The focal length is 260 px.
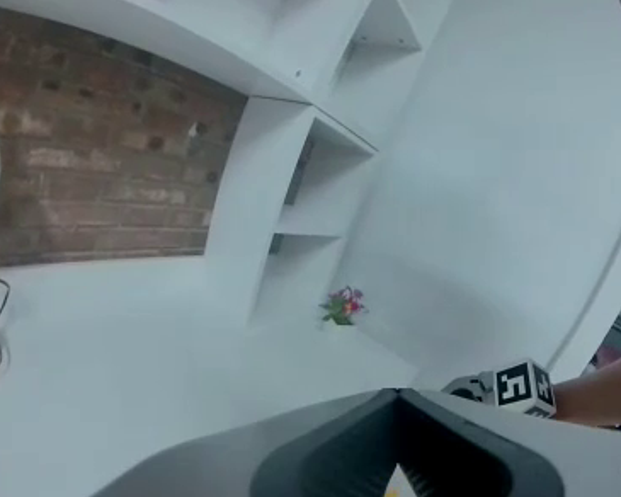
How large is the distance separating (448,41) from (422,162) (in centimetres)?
49.8

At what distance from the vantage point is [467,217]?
694mm

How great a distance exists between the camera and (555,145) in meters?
0.51

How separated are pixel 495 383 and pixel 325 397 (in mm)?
333

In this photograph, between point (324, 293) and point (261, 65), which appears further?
point (324, 293)

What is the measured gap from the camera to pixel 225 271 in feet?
2.16

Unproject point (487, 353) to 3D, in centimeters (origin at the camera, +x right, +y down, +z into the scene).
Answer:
(54.9, 34.7, 65.0)

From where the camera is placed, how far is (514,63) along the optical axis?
22.22 inches

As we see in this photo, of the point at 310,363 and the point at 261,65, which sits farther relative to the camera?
the point at 310,363

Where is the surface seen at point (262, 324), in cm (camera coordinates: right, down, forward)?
(-12.6, 19.0, 66.1)

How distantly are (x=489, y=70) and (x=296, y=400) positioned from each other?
3.603ft

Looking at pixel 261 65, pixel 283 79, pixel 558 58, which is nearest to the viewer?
pixel 261 65

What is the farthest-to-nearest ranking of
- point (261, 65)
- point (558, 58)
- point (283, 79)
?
point (558, 58) → point (283, 79) → point (261, 65)

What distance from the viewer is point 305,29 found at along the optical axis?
47.4 centimetres

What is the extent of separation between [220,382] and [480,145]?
36.48 inches

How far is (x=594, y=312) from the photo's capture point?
42.8 centimetres

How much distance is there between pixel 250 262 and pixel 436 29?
0.84m

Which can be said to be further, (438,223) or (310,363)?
(438,223)

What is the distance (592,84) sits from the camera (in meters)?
0.40

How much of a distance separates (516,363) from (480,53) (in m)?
0.98

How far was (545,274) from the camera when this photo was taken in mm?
539

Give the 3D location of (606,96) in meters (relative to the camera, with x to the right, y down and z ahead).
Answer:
(0.853, -0.512, 0.377)

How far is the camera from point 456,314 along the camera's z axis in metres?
0.72
